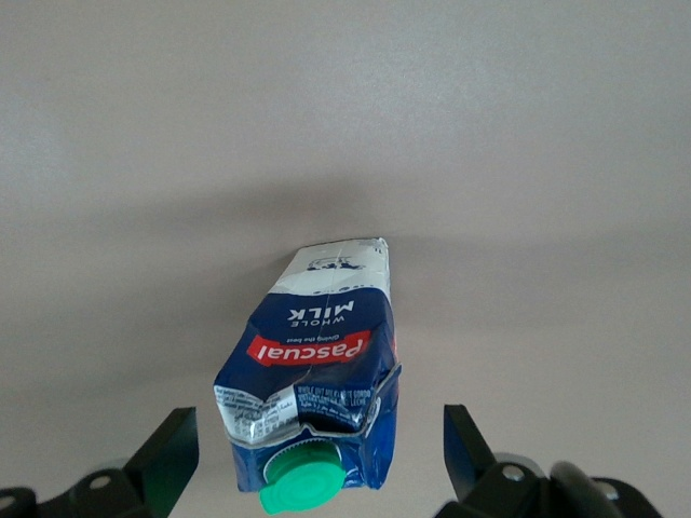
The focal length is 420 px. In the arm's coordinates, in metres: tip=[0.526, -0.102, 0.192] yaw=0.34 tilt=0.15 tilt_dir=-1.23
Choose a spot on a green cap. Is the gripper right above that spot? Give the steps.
Green cap: at (306, 475)
Going straight down, the gripper lands at: (320, 412)
Offset right in the picture: about -0.006 m
Offset up in the picture: about -0.024 m
Picture right, in the arm's axes = (cos(yaw), sin(yaw)) = (cos(0.34), sin(0.34)) = (0.943, 0.333)
Picture up, in the arm's axes = (-sin(yaw), cos(yaw)) = (-0.333, 0.943)
Move = offset right * picture right + offset up * picture up = -0.006 * (0.943, 0.333) + (-0.024) * (-0.333, 0.943) = (0.002, -0.025) m
Goal = tip + move = (0.526, -0.102) + (0.002, -0.025) = (0.528, -0.127) m
Distance to move = sqrt(0.002^2 + (-0.025)^2) = 0.025 m
Lined up (within 0.02 m)? 0.025 >= 0.02, so no
